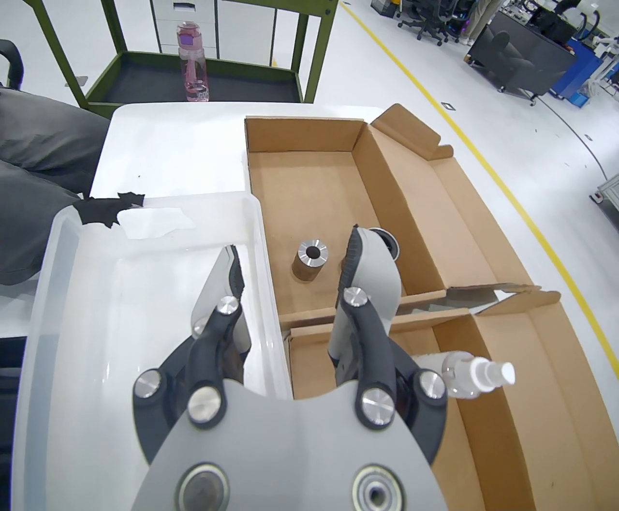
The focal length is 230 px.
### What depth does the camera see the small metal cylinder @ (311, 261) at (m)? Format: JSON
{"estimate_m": 0.278}

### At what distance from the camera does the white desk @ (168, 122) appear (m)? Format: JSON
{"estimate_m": 0.432}

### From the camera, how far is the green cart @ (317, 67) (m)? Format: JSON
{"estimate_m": 0.579}

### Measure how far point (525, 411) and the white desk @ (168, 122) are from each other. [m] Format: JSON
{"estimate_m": 0.687}

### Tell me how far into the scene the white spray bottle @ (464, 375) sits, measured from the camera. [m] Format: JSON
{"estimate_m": 0.181}

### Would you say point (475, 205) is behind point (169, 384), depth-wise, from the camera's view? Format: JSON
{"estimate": true}

